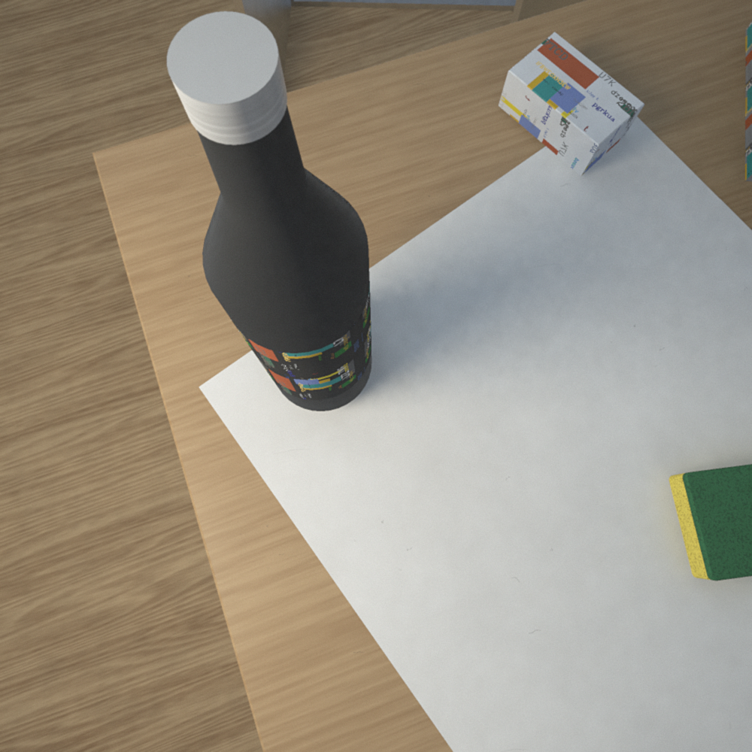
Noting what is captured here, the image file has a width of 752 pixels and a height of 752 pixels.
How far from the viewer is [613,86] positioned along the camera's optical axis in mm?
465

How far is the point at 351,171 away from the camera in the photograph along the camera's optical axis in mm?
494

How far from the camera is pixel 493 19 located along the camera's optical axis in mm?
1323

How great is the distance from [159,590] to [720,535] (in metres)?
0.908

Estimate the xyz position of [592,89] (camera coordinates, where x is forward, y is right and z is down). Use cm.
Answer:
(46.4, 16.9, -22.4)

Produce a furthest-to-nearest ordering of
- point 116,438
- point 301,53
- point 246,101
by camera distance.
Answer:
point 301,53 → point 116,438 → point 246,101

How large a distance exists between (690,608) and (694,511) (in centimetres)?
6.9

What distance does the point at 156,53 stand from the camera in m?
1.301

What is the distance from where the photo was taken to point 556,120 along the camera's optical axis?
0.468 metres

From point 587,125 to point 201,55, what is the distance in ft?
1.239

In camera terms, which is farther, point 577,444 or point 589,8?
point 589,8

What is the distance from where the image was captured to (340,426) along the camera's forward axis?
43.9 centimetres

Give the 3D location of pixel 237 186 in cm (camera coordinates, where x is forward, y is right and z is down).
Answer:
(19.5, -4.5, -6.2)

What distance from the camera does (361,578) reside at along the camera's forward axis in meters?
0.412

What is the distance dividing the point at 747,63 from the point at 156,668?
113.0 centimetres

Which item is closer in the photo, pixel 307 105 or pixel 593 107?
pixel 593 107

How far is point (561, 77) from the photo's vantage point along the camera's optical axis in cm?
46.7

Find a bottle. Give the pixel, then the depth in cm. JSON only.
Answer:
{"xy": [274, 218], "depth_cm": 21.4}
